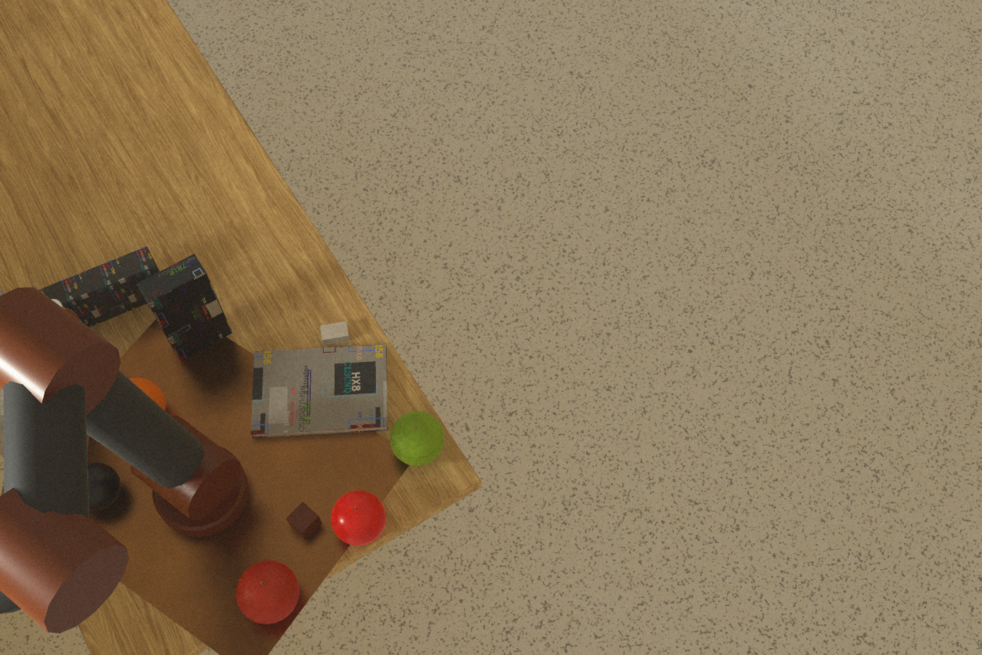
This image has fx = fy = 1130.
Query: Along its longest axis, how long is the book seen at x=319, y=391 (meters)? A rough figure will do.
Result: 0.2 meters
Query: open gripper how much for the box seen at x=186, y=307 (meters)? A rough figure will do.
Result: 0.1 meters
